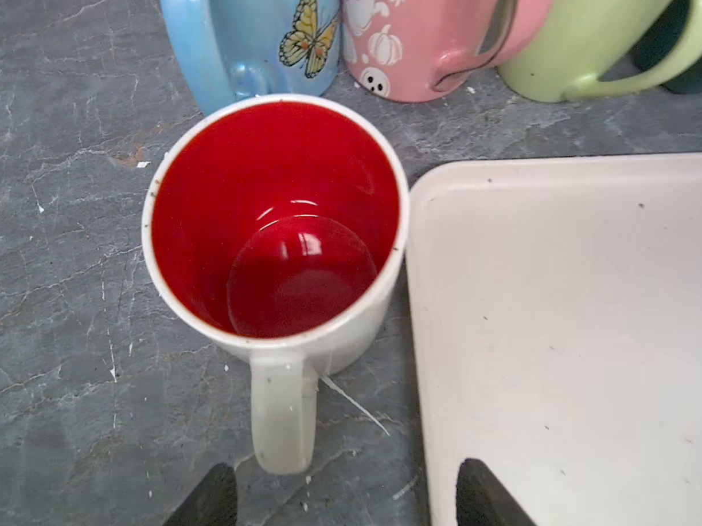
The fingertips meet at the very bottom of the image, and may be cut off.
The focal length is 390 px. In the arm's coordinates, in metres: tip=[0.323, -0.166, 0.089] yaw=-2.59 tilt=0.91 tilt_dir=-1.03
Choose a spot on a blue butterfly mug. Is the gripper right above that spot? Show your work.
Blue butterfly mug: pixel (249, 0)
Where the gripper would land: (344, 480)
Gap right in the image ≈ -0.041 m
Gap up in the image ≈ 0.178 m
Image right, in the arm's axes = (cos(yaw), sin(yaw)) = (cos(-2.59), sin(-2.59)) = (-0.852, -0.524)
Image up, in the arm's axes = (-sin(yaw), cos(yaw)) = (0.524, -0.852)
Move = gap right × image right + gap up × image up = -0.041 × (-0.852, -0.524) + 0.178 × (0.524, -0.852) = (0.128, -0.130) m
Target = tip + move = (0.323, -0.166) + (0.128, -0.130) = (0.451, -0.296) m
Distance to move = √(0.128² + (-0.130)²) = 0.182 m
Lined up (within 0.02 m)? 0.182 ≥ 0.02, so no
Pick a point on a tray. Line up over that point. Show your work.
Tray: pixel (654, 308)
Where the gripper would land: (344, 480)
Gap right in the image ≈ 0.153 m
Gap up in the image ≈ 0.069 m
Image right, in the arm's axes = (cos(yaw), sin(yaw)) = (cos(-2.59), sin(-2.59)) = (-0.852, -0.524)
Image up, in the arm's axes = (-sin(yaw), cos(yaw)) = (0.524, -0.852)
Move = gap right × image right + gap up × image up = 0.153 × (-0.852, -0.524) + 0.069 × (0.524, -0.852) = (-0.094, -0.139) m
Target = tip + move = (0.323, -0.166) + (-0.094, -0.139) = (0.229, -0.305) m
Distance to move = √((-0.094)² + (-0.139)²) = 0.168 m
Lined up to begin with (within 0.02 m)? 0.168 ≥ 0.02, so no
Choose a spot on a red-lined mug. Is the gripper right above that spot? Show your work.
Red-lined mug: pixel (276, 218)
Where the gripper would land: (344, 480)
Gap right in the image ≈ -0.032 m
Gap up in the image ≈ 0.106 m
Image right, in the arm's axes = (cos(yaw), sin(yaw)) = (cos(-2.59), sin(-2.59)) = (-0.852, -0.524)
Image up, in the arm's axes = (-sin(yaw), cos(yaw)) = (0.524, -0.852)
Move = gap right × image right + gap up × image up = -0.032 × (-0.852, -0.524) + 0.106 × (0.524, -0.852) = (0.083, -0.074) m
Target = tip + move = (0.323, -0.166) + (0.083, -0.074) = (0.406, -0.240) m
Distance to move = √(0.083² + (-0.074)²) = 0.111 m
Lined up (within 0.02 m)? 0.111 ≥ 0.02, so no
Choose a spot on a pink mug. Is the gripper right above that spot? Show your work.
Pink mug: pixel (444, 7)
Where the gripper would land: (344, 480)
Gap right in the image ≈ 0.047 m
Gap up in the image ≈ 0.185 m
Image right, in the arm's axes = (cos(yaw), sin(yaw)) = (cos(-2.59), sin(-2.59)) = (-0.852, -0.524)
Image up, in the arm's axes = (-sin(yaw), cos(yaw)) = (0.524, -0.852)
Move = gap right × image right + gap up × image up = 0.047 × (-0.852, -0.524) + 0.185 × (0.524, -0.852) = (0.057, -0.182) m
Target = tip + move = (0.323, -0.166) + (0.057, -0.182) = (0.380, -0.348) m
Distance to move = √(0.057² + (-0.182)²) = 0.191 m
Lined up (within 0.02 m)? 0.191 ≥ 0.02, so no
